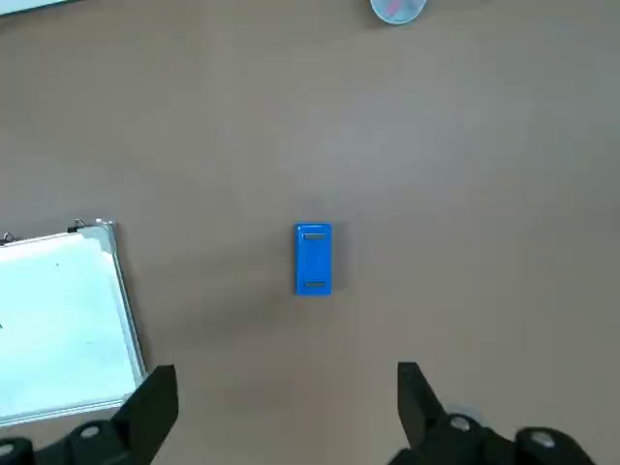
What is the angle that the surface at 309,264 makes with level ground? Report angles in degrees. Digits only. 3
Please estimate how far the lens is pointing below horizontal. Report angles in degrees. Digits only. 84
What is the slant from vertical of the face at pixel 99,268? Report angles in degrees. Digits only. 89
